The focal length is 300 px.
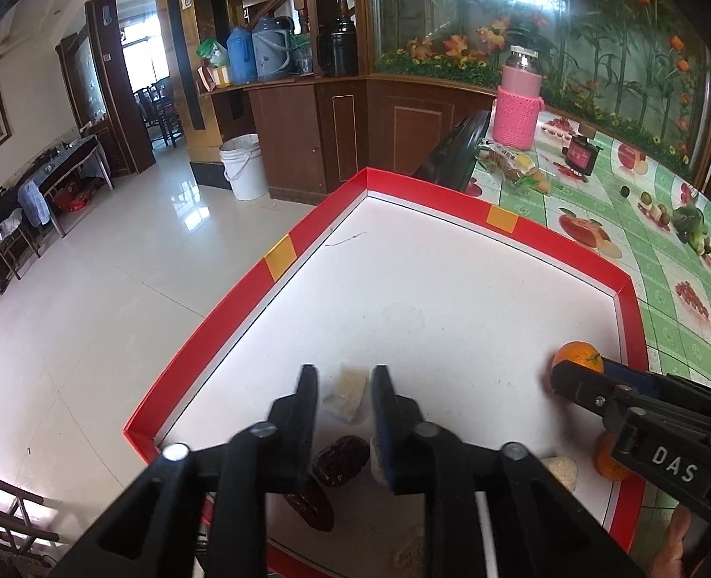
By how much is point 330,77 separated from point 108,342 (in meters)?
1.638

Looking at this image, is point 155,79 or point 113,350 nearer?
point 113,350

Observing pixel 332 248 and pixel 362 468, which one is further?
pixel 332 248

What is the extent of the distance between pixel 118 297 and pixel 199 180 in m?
1.161

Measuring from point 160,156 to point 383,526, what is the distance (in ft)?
12.867

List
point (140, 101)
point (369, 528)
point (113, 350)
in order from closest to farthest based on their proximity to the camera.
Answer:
point (369, 528) → point (113, 350) → point (140, 101)

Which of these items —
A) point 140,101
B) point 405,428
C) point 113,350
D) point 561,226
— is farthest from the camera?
point 140,101

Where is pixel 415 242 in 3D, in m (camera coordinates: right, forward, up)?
(0.046, 0.219, 0.035)

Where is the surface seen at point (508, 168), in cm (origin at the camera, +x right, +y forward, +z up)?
(18.2, 29.6, 14.3)

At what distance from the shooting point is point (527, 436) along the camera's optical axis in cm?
12.5

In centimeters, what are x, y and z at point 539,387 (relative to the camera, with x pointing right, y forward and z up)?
(10.9, 14.2, -5.7)

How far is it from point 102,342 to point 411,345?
1560 mm

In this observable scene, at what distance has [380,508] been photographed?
0.345 feet

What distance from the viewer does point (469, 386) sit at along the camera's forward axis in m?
0.146

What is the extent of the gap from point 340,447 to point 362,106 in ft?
4.839

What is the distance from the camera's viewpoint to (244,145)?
1.612 meters

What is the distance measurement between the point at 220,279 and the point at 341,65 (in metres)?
1.163

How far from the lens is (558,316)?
176 mm

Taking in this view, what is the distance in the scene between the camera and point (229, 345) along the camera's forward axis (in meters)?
0.155

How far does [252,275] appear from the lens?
0.523 ft

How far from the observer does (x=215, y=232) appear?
1.536 metres

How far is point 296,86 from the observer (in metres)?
1.125
